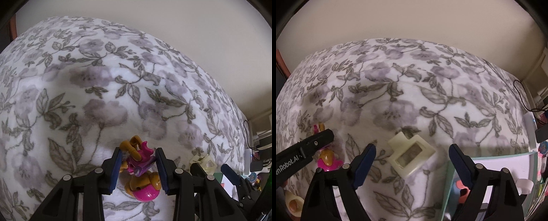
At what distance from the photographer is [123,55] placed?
0.718ft

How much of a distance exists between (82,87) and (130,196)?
0.177m

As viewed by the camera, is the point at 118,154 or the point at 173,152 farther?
the point at 173,152

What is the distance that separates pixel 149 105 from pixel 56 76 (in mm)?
175

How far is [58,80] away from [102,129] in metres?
0.119

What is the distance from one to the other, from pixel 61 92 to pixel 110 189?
15.6 centimetres

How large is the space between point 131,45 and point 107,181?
284mm

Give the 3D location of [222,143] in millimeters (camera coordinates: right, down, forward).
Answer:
(226, 79, 207)

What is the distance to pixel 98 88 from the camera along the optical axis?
0.166 meters

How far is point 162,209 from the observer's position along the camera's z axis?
112 mm

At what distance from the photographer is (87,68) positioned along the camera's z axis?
0.172 metres

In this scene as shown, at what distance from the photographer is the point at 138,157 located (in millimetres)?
99

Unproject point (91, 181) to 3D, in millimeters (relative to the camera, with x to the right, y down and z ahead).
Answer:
(-30, 47, 57)

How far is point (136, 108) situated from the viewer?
17.1cm

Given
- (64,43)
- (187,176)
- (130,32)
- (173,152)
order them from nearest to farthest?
(187,176) → (173,152) → (64,43) → (130,32)

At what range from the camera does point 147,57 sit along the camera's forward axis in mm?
240

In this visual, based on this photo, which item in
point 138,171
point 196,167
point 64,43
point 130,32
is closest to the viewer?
point 138,171

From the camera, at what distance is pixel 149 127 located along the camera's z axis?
0.539ft

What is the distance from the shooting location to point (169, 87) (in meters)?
0.207

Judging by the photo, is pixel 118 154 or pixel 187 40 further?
pixel 187 40

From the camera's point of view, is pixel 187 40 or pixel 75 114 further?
pixel 187 40

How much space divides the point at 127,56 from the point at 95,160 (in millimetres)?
210

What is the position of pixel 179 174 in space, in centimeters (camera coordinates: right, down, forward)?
(3.2, 4.6, 6.5)
